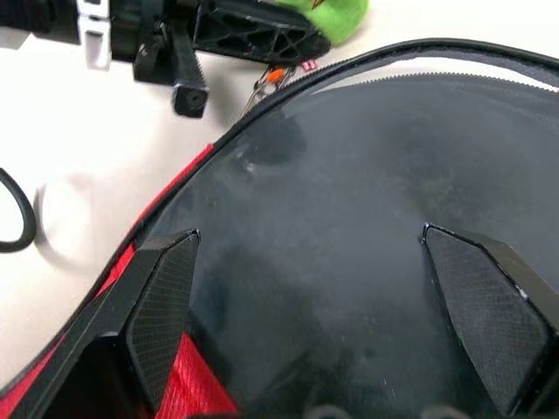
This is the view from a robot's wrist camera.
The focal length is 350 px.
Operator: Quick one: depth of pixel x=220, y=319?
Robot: 104 millimeters.
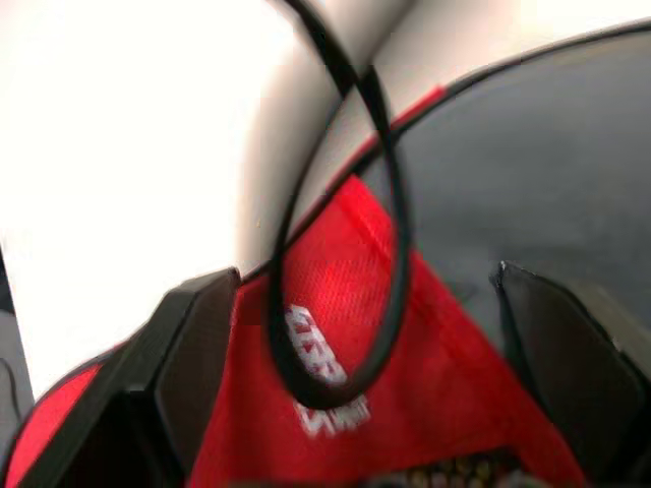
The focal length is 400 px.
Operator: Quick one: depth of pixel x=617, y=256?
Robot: 104 millimeters.
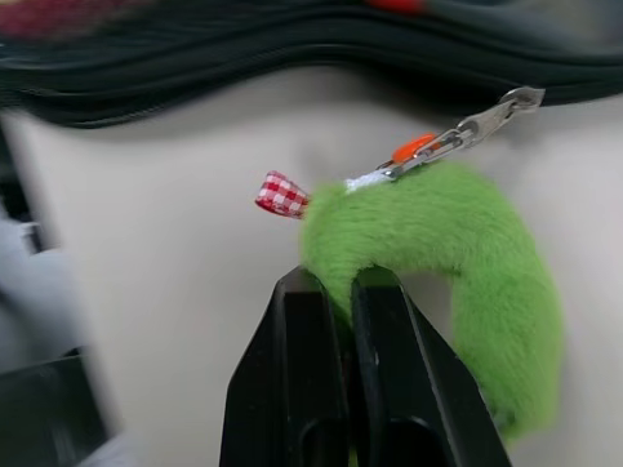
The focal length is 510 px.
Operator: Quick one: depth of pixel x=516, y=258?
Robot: 97 millimeters.
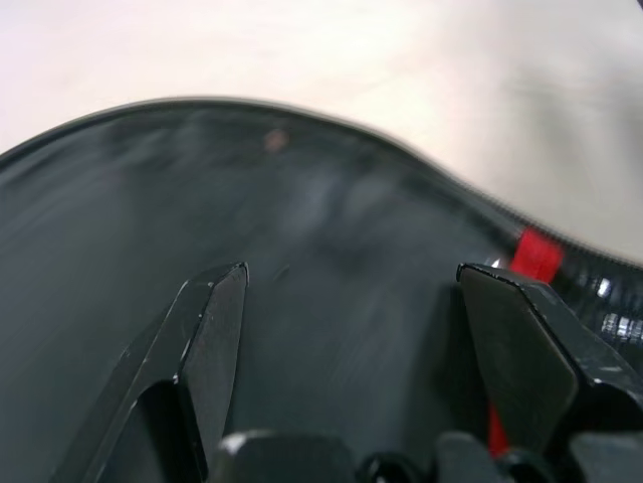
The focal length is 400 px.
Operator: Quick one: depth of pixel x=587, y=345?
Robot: 62 millimeters.
